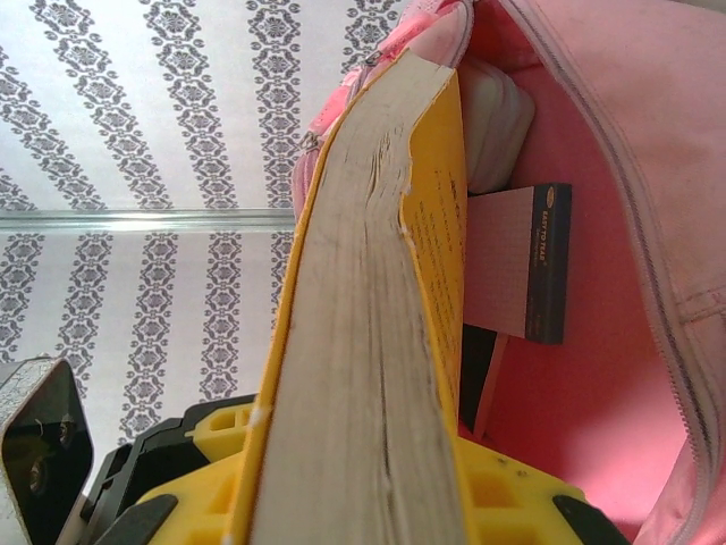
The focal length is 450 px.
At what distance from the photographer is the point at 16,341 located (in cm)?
83.2

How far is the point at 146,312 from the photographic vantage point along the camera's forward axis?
35.10 inches

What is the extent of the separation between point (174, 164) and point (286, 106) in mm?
259

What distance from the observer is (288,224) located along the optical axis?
1.007 metres

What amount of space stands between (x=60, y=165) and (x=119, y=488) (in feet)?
2.788

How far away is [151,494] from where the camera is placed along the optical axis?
0.211ft

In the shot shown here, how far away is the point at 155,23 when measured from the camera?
59.1 cm

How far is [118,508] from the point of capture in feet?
0.497

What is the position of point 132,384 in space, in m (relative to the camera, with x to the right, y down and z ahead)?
(-0.433, 0.200, 0.830)

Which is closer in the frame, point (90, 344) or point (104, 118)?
point (104, 118)

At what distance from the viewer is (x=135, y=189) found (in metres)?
0.890

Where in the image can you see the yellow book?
[376,341]

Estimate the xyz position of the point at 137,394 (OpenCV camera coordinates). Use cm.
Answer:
(-41.9, 21.8, 82.4)

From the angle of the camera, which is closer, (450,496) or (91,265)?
(450,496)

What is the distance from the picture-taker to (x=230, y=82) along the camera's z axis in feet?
2.252

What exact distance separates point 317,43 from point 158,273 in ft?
1.868

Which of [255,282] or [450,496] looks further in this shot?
[255,282]

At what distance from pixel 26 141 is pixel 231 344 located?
1.644 ft
